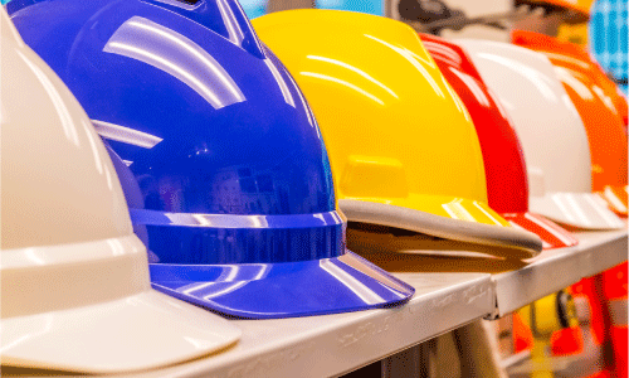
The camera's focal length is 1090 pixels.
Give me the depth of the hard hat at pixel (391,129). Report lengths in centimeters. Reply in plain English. The range from the camera to the hard hat at pixel (391,129) is 73.8 centimeters.
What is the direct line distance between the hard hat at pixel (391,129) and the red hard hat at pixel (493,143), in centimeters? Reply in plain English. The estimated distance from the red hard hat at pixel (493,143) to the hard hat at pixel (391,129) is 11.6 centimeters.
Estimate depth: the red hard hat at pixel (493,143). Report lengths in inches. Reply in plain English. Measured from the camera, the red hard hat at pixel (493,143) is 32.2 inches away.
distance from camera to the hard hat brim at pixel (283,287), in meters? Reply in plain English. Measured from the camera, the hard hat brim at pixel (283,287) is 0.565 meters away.
